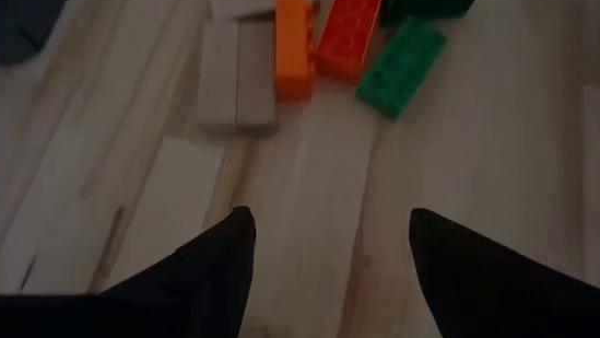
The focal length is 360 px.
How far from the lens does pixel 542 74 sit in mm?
249

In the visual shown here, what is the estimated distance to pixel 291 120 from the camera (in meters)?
0.24

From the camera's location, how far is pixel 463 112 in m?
0.24

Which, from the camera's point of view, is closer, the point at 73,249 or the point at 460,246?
the point at 460,246

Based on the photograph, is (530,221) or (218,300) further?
(530,221)

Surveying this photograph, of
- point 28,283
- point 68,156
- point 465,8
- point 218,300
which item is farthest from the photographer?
point 465,8

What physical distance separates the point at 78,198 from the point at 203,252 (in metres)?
0.19

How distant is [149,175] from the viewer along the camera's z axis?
0.23m

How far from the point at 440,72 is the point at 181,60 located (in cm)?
18.4

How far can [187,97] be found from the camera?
24.3 cm

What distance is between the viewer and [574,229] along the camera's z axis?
218mm

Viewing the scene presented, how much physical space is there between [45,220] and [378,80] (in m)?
0.23

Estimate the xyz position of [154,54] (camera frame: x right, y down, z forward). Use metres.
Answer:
(-0.104, -0.082, 0.253)

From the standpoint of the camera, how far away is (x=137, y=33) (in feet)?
0.84

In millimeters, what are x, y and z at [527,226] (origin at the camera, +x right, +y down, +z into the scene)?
(142, 36, 218)

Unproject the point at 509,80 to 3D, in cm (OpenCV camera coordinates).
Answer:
(14.9, -6.3, 24.7)

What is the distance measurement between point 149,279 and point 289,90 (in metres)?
0.18

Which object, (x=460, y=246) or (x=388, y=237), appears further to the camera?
(x=388, y=237)

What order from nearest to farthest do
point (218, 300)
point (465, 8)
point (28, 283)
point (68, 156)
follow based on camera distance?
point (218, 300) < point (28, 283) < point (68, 156) < point (465, 8)

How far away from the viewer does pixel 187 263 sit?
0.07 m

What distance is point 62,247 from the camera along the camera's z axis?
8.44 inches

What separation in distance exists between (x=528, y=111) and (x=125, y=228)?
27.7cm

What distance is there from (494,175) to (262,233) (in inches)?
6.06
